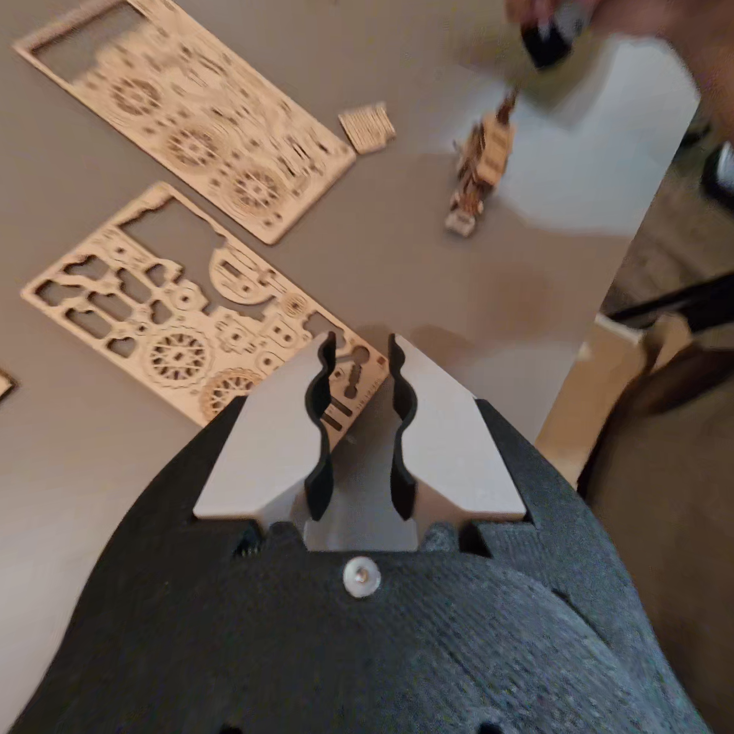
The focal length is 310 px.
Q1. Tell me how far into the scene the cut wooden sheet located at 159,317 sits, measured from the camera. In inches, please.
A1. About 6.4 in.

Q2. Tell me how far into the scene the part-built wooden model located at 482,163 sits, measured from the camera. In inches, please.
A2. About 7.0 in.

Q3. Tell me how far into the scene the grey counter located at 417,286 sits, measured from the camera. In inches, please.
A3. About 7.9 in.

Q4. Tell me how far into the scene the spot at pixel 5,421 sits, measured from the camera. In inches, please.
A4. About 5.5 in.

